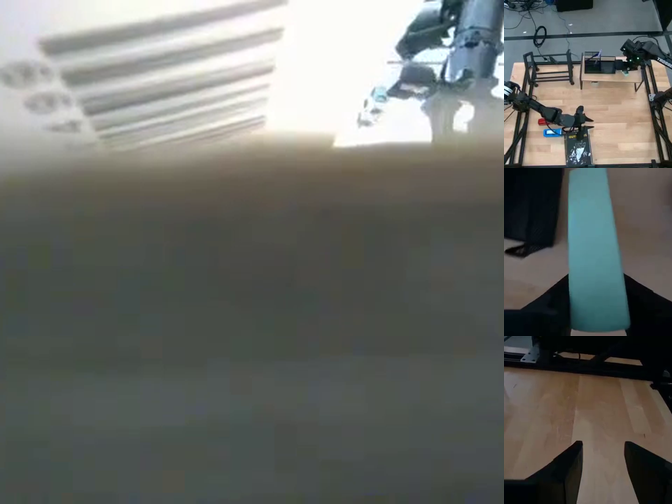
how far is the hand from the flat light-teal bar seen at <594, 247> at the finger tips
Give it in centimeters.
About 3 cm from the flat light-teal bar seen at <594, 247>.
